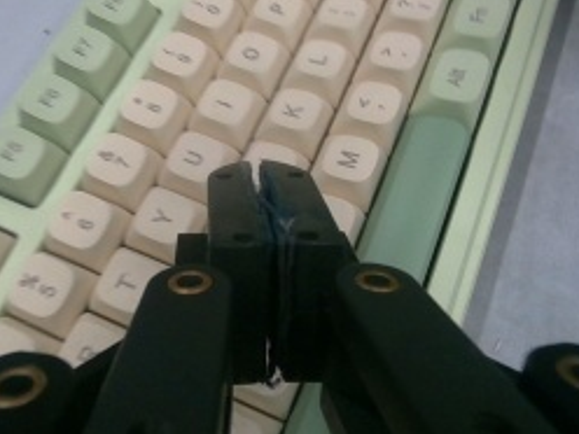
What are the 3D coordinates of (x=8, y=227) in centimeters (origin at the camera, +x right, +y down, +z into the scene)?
(-7.6, 0.3, 13.0)

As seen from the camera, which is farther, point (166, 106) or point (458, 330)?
point (166, 106)

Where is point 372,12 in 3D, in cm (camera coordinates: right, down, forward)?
(2.4, -6.1, 15.9)

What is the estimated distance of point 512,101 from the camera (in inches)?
5.99

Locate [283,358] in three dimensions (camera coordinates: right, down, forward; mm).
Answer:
(-1, 25, 89)

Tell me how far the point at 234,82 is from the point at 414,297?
91 millimetres

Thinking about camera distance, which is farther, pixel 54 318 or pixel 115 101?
pixel 115 101

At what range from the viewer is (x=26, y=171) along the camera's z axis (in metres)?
0.128

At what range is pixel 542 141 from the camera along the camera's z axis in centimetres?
17.0

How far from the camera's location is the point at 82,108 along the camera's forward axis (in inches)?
5.50

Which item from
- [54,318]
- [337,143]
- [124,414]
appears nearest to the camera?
[124,414]

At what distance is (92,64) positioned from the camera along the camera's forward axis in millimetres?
143

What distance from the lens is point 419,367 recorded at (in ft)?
0.207

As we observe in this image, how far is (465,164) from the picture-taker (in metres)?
0.145

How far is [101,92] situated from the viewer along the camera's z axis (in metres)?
0.145

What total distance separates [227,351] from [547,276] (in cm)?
11.7

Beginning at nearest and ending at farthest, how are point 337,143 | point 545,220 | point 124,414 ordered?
point 124,414
point 337,143
point 545,220

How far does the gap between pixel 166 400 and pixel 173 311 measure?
0.017 metres

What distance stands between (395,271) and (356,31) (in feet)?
0.311

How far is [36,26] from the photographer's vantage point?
0.203 m

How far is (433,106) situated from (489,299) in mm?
56

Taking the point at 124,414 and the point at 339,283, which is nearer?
the point at 124,414

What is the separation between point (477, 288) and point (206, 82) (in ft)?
0.318
